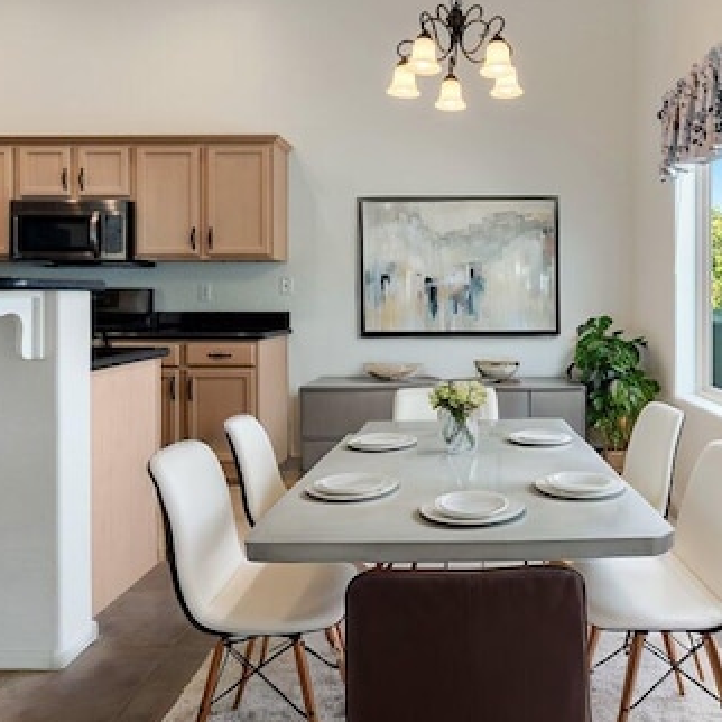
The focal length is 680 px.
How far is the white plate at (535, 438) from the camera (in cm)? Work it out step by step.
Endpoints: (506, 437), (571, 437)
Physical size ≈ 22.4 cm
Size in the image = 571 − 506 = 65 px
Depth = focal length × physical size ÷ size in the image = 680 × 22.4 ÷ 65 = 234.3 cm
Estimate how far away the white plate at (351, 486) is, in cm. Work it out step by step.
Endpoints: (305, 488), (397, 488)
Physical size ≈ 23.1 cm
Size in the image = 397 − 305 = 92 px
Depth = focal length × physical size ÷ size in the image = 680 × 23.1 ÷ 92 = 170.7 cm
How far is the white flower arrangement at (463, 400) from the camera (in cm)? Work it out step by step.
Endpoints: (429, 400), (489, 400)
Physical size ≈ 17.9 cm
Size in the image = 489 − 429 = 60 px
Depth = focal length × physical size ÷ size in the image = 680 × 17.9 ÷ 60 = 202.9 cm
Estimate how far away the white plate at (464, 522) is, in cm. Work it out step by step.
Endpoints: (418, 514), (524, 513)
Physical size ≈ 23.0 cm
Size in the image = √((524 − 418)² + (514 − 513)²) = 106 px
Depth = focal length × physical size ÷ size in the image = 680 × 23.0 ÷ 106 = 147.5 cm
